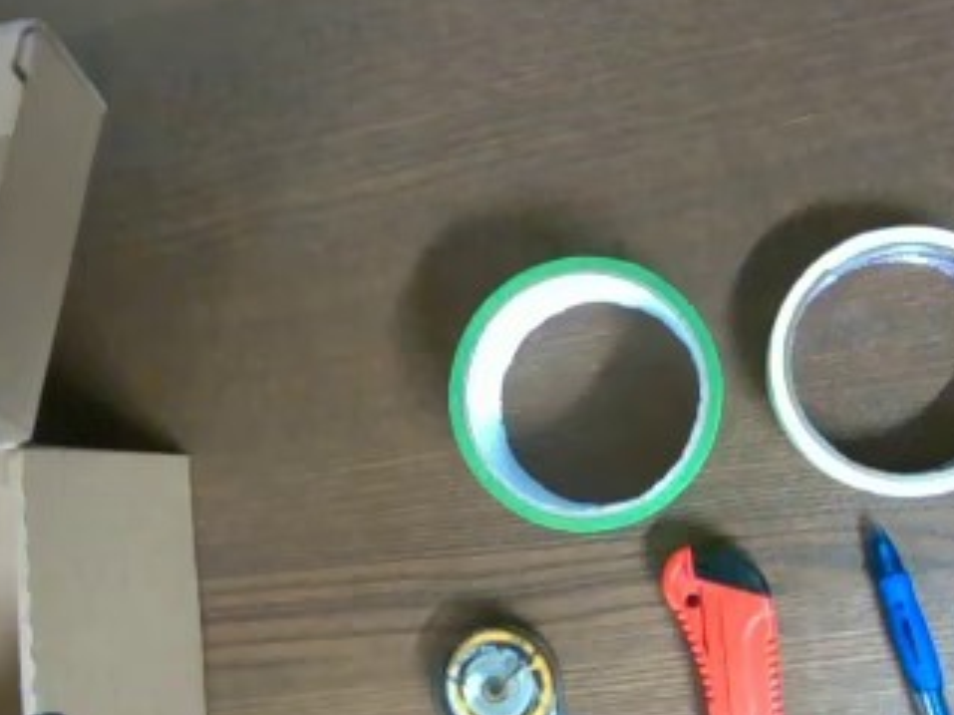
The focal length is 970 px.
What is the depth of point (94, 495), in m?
0.33
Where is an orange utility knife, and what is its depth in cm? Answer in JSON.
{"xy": [713, 581], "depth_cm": 33.9}
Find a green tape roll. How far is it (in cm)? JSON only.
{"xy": [587, 279], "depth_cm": 32.2}
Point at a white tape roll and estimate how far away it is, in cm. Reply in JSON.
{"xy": [925, 246], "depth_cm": 32.9}
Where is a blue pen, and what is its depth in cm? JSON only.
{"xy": [907, 623], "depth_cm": 33.3}
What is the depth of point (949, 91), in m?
0.35
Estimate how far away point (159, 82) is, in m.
0.41
